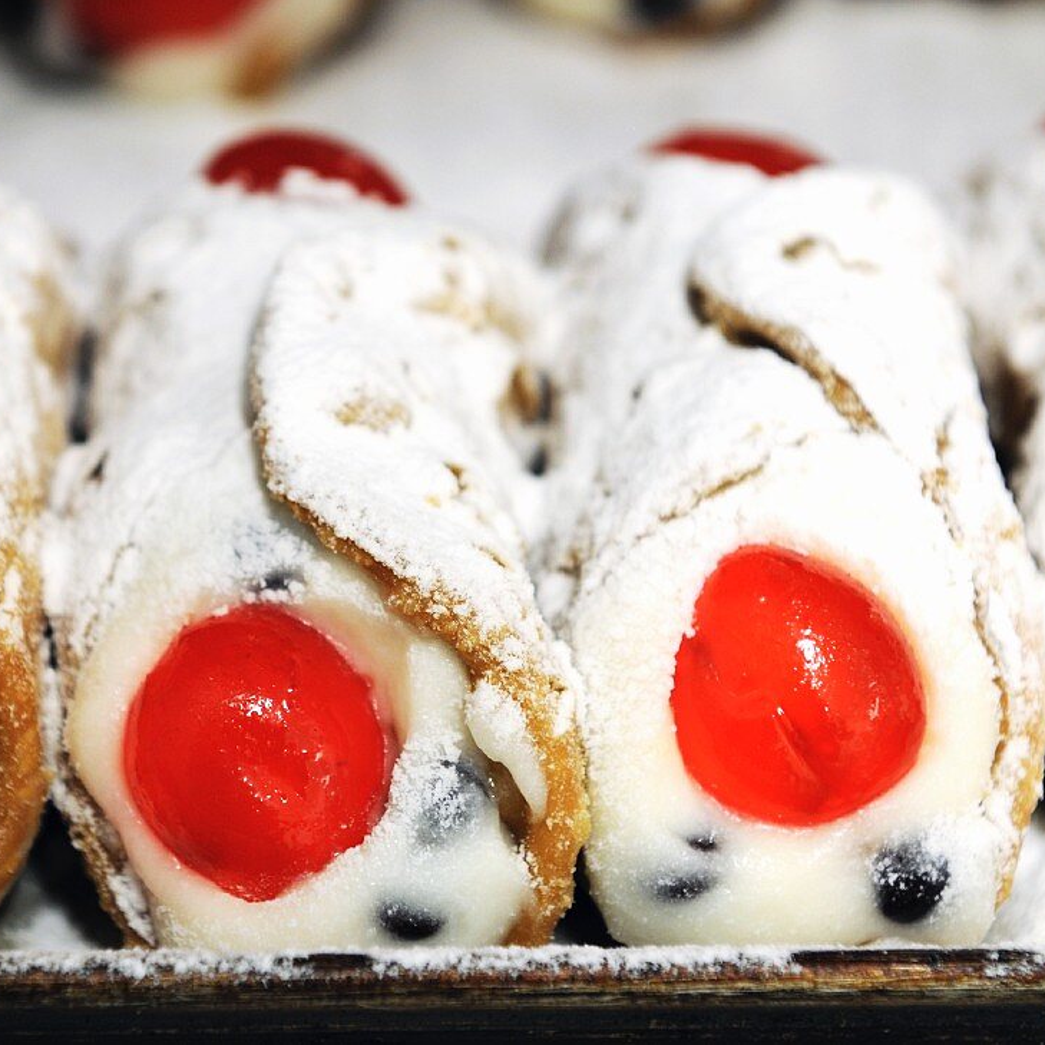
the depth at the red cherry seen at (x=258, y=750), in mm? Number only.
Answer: 171
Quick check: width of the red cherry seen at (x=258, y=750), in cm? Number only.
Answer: 2.0
